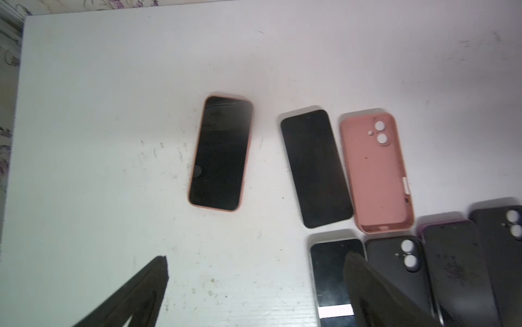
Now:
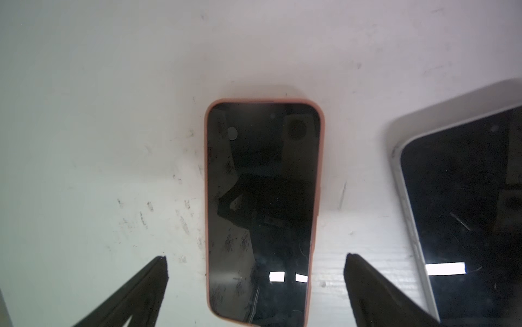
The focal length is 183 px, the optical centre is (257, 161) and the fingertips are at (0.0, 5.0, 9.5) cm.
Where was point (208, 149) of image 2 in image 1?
[203, 115]
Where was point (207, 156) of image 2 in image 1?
[202, 122]
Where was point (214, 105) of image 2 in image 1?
[210, 97]
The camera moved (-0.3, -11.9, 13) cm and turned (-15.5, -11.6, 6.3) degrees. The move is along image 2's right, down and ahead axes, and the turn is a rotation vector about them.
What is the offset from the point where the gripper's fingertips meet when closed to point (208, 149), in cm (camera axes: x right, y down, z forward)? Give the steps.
Match in image 1: (203, 115)
Lens distortion: small, but non-square pixels can throw off triangulation
Estimated depth: about 12.0 cm
Right of the camera = (x - centre x) * depth / focal length = (208 - 257) * 12.0 / 183 = -3.2 cm
Down from the camera = (y - centre y) * depth / focal length = (149 - 161) * 12.0 / 183 = -0.8 cm
Offset = (right, down, depth) - fingertips = (-3.2, -0.8, 12.0) - (0.0, 5.0, 9.5) = (-3.2, -5.8, 2.5) cm
If I closed now, would that point be between the fingertips? no
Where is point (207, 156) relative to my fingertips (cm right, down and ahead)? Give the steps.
Match in image 1: (202, 122)
Lens distortion: small
Without the rotation = (202, 122) rotated by (15.5, 11.6, -6.3) degrees = (231, 74)
Shift in y = 74 - 156 = -82 px
Pixels from centre = 74 - 161 = -87 px
Depth = (focal length * move down - pixels from centre * move ahead) / shift = (183 * (-11.9) - (-87) * 13) / (-82) = (-2177.7 - (-1131)) / (-82) = -1046.7 / (-82) = 12.8 cm
Right of the camera = (x - centre x) * depth / focal length = (207 - 257) * 12.8 / 183 = -3.5 cm
Down from the camera = (y - centre y) * depth / focal length = (156 - 161) * 12.8 / 183 = -0.3 cm
Offset = (right, down, depth) - fingertips = (-3.5, -0.3, 12.8) - (0.0, 5.0, 9.5) = (-3.5, -5.3, 3.3) cm
If I closed now, would that point be between the fingertips? no
